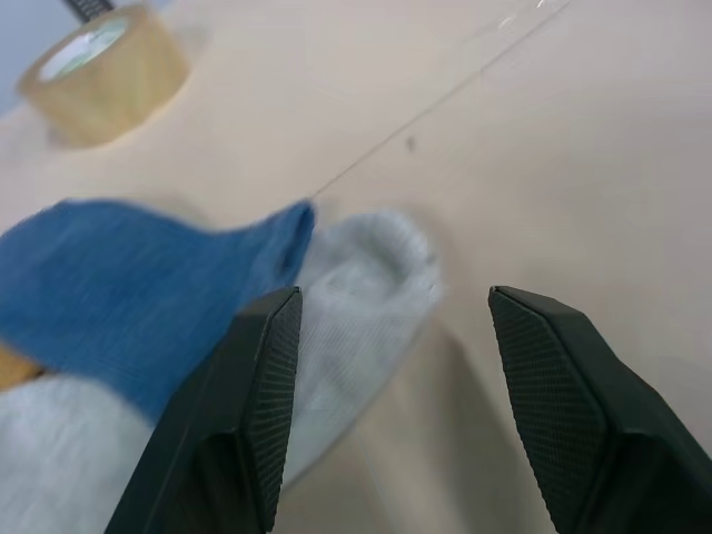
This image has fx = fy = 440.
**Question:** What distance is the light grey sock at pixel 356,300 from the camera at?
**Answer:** 0.123 metres

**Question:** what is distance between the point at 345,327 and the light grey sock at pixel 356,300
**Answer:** 0.009 metres

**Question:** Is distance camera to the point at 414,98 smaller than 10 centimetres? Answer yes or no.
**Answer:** No

